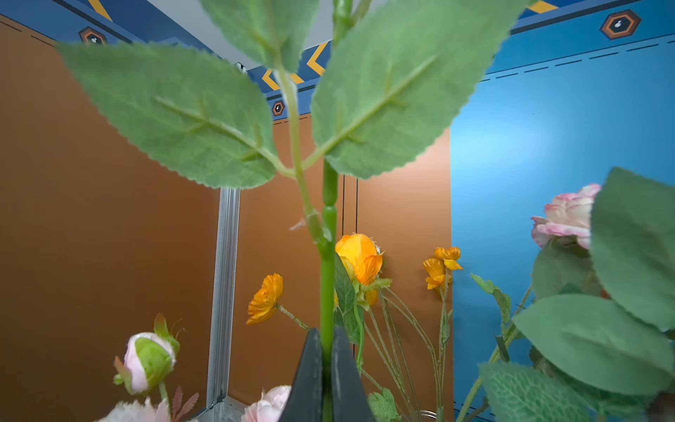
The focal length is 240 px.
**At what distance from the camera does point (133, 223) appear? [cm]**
53.1

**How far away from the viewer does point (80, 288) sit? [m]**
0.455

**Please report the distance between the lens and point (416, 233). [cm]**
50.8

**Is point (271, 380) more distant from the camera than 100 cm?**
No.

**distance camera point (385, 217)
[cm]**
54.1

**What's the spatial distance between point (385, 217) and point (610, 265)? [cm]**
45.1

